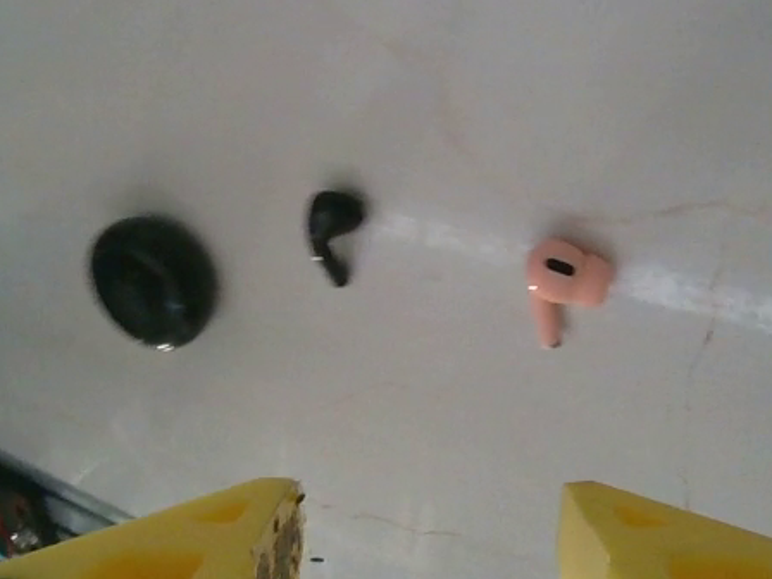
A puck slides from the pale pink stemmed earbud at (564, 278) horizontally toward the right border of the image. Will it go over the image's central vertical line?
no
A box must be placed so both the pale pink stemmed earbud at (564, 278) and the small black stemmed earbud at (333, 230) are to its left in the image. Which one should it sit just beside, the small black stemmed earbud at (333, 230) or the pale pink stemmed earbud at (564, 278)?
the pale pink stemmed earbud
